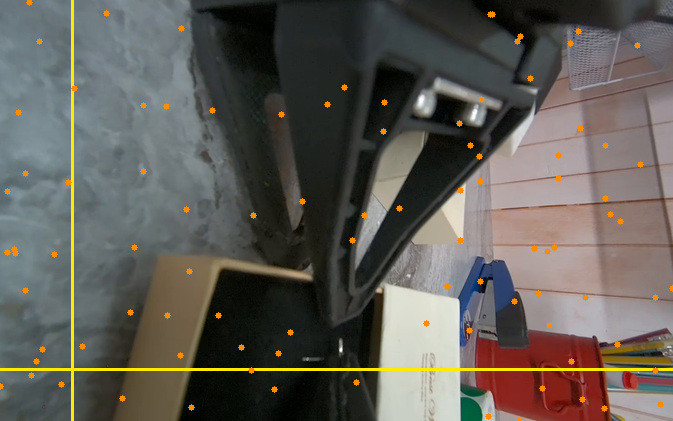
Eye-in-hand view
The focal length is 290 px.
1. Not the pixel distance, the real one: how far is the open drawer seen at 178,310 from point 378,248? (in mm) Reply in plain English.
The direct distance between the open drawer seen at 178,310 and point 378,248 works out to 56 mm.
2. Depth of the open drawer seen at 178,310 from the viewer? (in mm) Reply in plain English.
The open drawer seen at 178,310 is at a depth of 67 mm.
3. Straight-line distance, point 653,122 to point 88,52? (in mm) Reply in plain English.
Straight-line distance, point 653,122 to point 88,52: 702 mm.
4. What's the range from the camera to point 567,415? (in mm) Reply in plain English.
Measured from the camera, point 567,415 is 282 mm away.
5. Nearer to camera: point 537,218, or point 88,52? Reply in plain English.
Between point 537,218 and point 88,52, the lens is nearest to point 88,52.
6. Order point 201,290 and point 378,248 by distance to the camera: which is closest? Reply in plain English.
When point 201,290 and point 378,248 are compared by distance to the camera, the closer is point 201,290.
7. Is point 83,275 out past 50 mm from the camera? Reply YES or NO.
YES
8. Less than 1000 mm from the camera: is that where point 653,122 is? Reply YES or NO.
YES
